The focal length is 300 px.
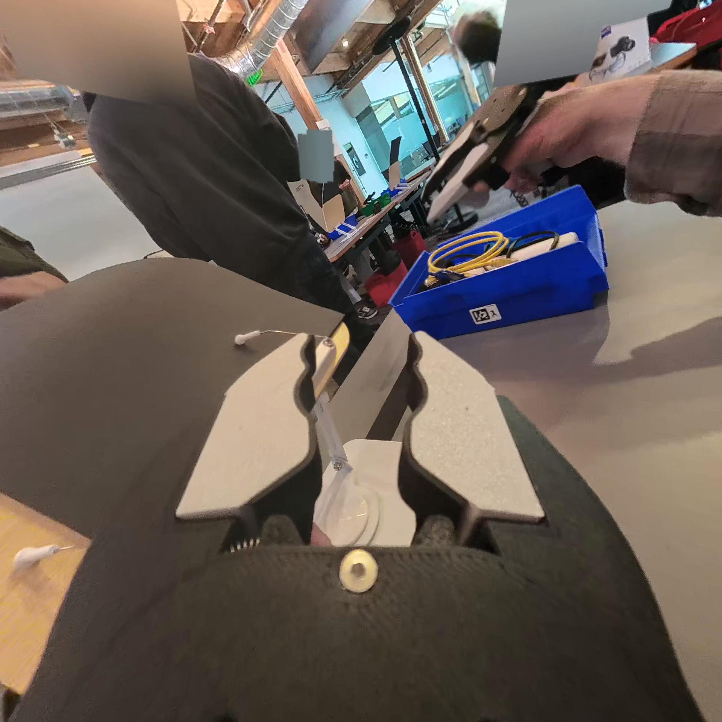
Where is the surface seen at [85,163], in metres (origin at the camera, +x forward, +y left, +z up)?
(3.599, 3.272, 2.343)

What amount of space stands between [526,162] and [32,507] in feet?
1.685

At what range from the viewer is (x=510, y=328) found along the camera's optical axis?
462 mm

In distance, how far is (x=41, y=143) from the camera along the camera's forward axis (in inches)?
119.32

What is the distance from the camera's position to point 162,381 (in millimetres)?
260

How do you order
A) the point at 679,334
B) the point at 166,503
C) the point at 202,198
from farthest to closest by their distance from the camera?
1. the point at 202,198
2. the point at 679,334
3. the point at 166,503

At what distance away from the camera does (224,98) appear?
36.94 inches

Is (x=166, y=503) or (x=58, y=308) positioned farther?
(x=58, y=308)

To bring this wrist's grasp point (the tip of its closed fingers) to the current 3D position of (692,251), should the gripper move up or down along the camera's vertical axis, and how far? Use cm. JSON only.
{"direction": "up", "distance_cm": 12.8}

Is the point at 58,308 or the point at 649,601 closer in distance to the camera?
the point at 649,601

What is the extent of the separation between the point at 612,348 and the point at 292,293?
3.270ft

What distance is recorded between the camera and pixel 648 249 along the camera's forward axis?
434mm

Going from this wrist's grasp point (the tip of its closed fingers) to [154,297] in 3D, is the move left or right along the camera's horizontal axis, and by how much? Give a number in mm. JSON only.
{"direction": "left", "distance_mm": 231}

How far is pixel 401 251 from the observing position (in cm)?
351.2

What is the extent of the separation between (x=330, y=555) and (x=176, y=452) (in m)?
0.047

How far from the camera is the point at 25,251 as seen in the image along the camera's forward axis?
69.3 cm

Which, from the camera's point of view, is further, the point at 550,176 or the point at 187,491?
the point at 550,176

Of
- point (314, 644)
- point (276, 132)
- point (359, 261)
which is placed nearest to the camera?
point (314, 644)

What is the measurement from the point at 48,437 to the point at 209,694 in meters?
0.264

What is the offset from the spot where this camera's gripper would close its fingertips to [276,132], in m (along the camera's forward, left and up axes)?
(0.907, 0.294, 0.781)

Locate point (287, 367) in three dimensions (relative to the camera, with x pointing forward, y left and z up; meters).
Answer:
(0.103, 0.025, -0.002)

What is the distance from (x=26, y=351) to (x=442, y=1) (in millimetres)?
7707

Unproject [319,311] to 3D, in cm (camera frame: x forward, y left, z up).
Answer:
(36.9, 5.1, 6.0)

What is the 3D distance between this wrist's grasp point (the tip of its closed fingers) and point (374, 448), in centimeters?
30.2

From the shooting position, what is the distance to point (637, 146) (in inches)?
11.33

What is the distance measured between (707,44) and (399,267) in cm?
201.2

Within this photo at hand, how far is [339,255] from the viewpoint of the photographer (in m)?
2.282
